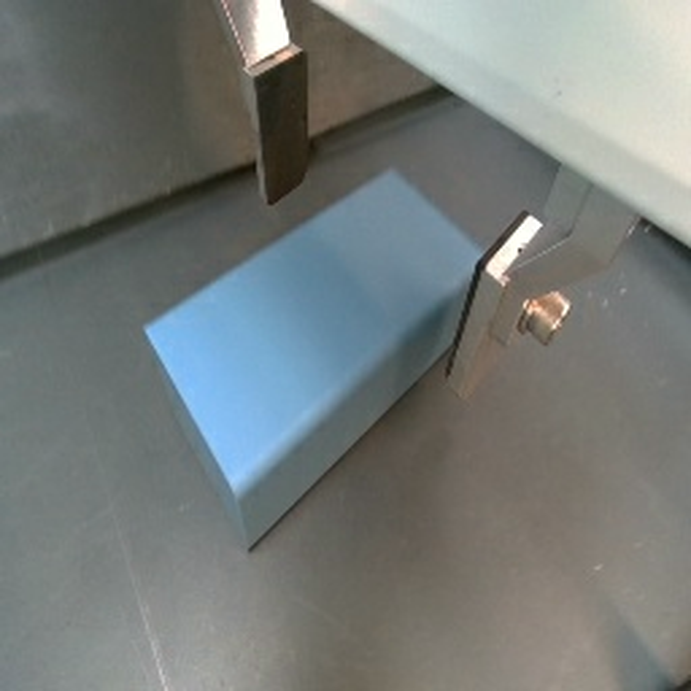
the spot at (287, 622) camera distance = 11.5 cm
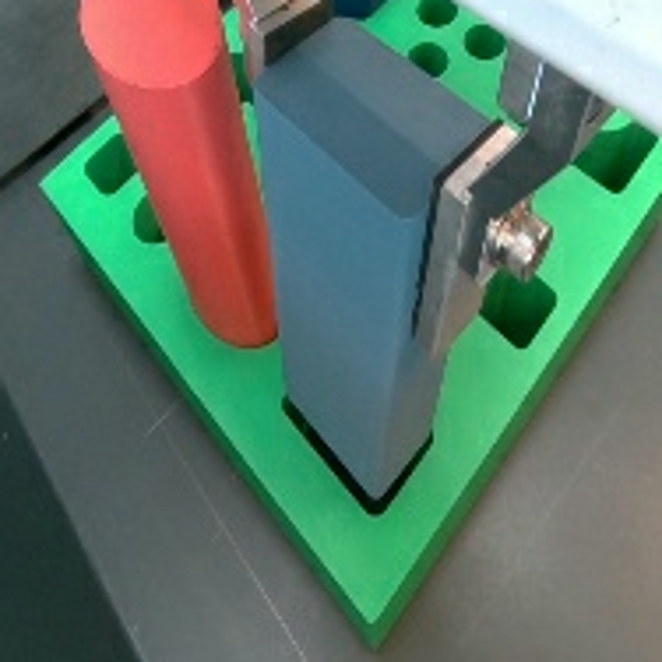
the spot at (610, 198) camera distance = 24.3 cm
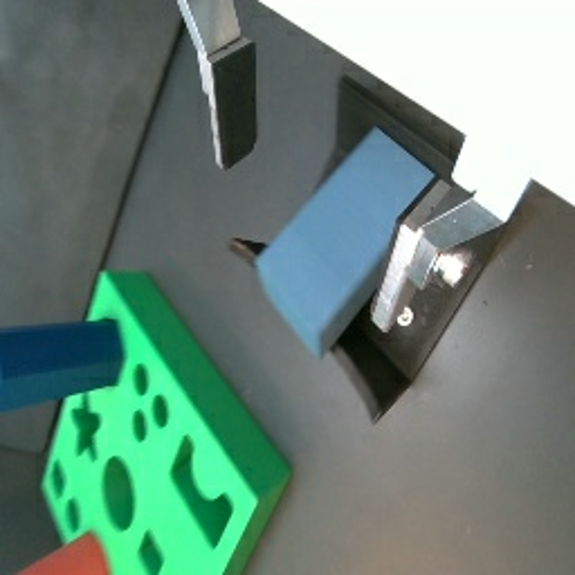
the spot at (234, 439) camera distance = 28.1 cm
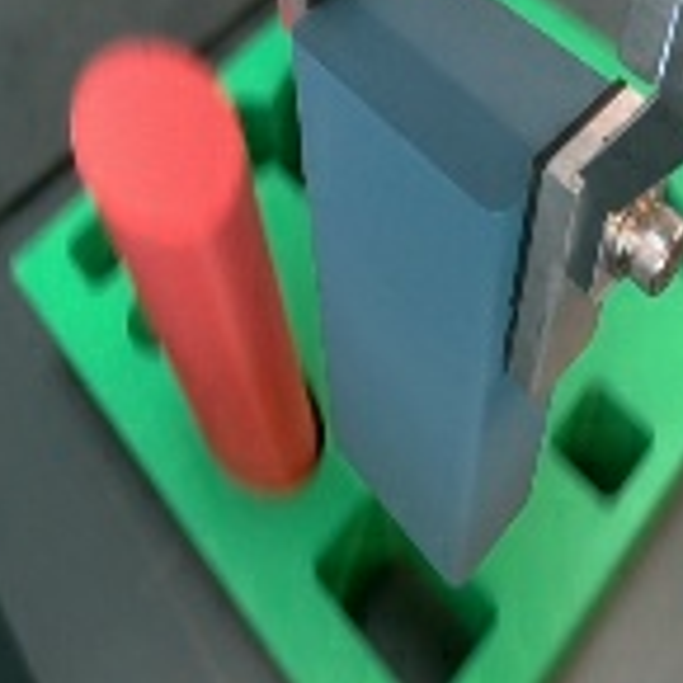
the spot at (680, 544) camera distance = 27.0 cm
